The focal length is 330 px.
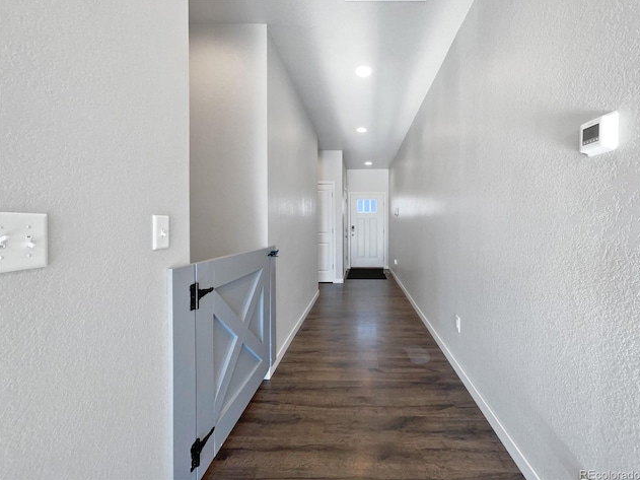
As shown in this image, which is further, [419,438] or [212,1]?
[212,1]

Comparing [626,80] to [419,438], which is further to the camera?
[419,438]

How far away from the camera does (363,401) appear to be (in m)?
2.05

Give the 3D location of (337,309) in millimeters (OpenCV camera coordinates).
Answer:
(229, 909, 4302)

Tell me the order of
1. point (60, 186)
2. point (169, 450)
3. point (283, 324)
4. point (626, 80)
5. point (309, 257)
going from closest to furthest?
point (60, 186)
point (626, 80)
point (169, 450)
point (283, 324)
point (309, 257)

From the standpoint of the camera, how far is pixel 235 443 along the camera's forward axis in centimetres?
167

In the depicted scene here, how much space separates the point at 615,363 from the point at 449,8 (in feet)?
7.18

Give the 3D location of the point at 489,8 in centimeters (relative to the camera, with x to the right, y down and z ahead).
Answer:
(93, -127, 178)

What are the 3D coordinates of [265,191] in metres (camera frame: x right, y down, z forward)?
(-0.40, -0.36, 2.39)

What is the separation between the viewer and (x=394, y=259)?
23.0 feet

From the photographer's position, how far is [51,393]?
70cm

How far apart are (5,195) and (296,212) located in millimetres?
2896

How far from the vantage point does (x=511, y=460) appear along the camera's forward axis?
1533mm

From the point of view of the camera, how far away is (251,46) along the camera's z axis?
7.79 feet

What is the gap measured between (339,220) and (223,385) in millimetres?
4763

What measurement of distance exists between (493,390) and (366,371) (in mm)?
925

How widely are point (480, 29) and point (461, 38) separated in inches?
14.3

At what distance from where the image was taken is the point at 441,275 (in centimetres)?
284

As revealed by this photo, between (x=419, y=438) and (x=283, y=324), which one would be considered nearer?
(x=419, y=438)

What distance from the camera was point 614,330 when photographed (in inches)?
37.5

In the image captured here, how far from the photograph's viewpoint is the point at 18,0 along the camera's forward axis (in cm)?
63

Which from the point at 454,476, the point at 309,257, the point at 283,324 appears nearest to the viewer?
the point at 454,476

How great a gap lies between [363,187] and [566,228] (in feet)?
23.5
